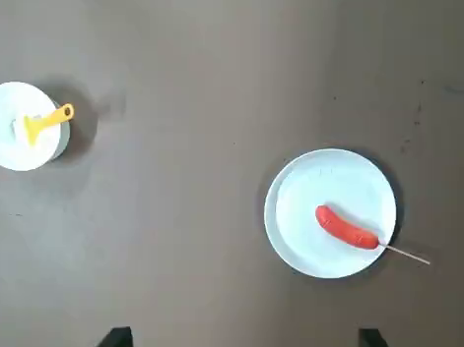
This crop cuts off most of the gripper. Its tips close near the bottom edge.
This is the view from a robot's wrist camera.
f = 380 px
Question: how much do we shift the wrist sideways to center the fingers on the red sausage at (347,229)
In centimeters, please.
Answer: 11 centimeters to the right.

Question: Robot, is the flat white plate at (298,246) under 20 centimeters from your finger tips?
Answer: Nope.

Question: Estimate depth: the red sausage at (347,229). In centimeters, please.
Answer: 52 centimeters.

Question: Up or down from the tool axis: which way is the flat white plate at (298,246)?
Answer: Down.

